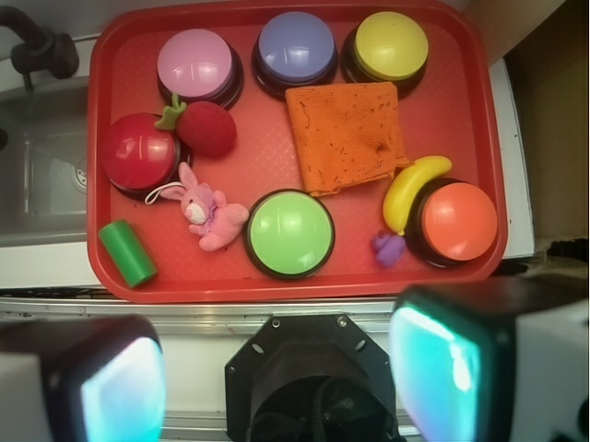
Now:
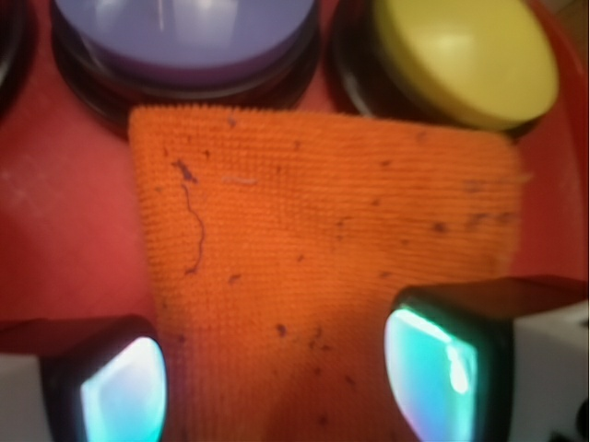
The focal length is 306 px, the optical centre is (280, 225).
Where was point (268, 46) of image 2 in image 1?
[322, 66]
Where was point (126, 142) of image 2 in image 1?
[279, 100]
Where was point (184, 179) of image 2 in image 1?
[302, 106]
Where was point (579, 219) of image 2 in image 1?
[468, 113]
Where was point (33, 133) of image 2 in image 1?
[251, 100]
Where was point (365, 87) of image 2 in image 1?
[354, 72]
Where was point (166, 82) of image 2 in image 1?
[294, 80]
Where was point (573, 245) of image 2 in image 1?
[464, 124]
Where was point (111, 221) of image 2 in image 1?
[278, 124]
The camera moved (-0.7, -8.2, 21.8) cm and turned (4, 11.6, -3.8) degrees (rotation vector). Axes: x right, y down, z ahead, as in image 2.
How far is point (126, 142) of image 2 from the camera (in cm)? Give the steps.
Same point in image 1: (279, 100)
Lens distortion: small
With the camera's turn undone = (279, 100) rotated by (-4, -11.6, 3.8) degrees = (225, 120)
Parallax in x = 225 − 126 = 99 px
Pixels from centre = 225 − 280 = -55 px
Depth = (focal length × move right − pixels from centre × move ahead) / parallax = (306 × (-0.7) − (-55) × 21.8) / 99 = (-214.2 − (-1199)) / 99 = 984.8 / 99 = 9.9 cm
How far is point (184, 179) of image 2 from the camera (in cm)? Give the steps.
Same point in image 1: (302, 106)
Lens distortion: small
With the camera's turn undone = (302, 106) rotated by (-4, -11.6, 3.8) degrees = (247, 129)
Parallax in x = 247 − 184 = 63 px
Pixels from centre = 247 − 280 = -33 px
Depth = (focal length × move right − pixels from centre × move ahead) / parallax = (306 × (-0.7) − (-33) × 21.8) / 63 = (-214.2 − (-719.4)) / 63 = 505.2 / 63 = 8.0 cm
